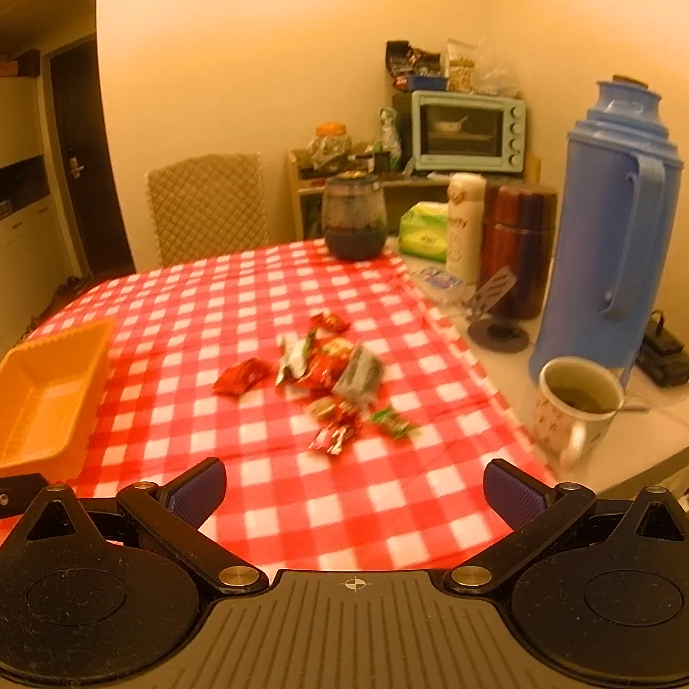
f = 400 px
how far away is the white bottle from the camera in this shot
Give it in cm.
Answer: 60.5
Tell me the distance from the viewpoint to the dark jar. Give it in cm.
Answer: 70.8
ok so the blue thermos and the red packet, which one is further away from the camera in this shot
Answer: red packet
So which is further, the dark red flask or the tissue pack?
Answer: tissue pack
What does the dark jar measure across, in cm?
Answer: 12.7
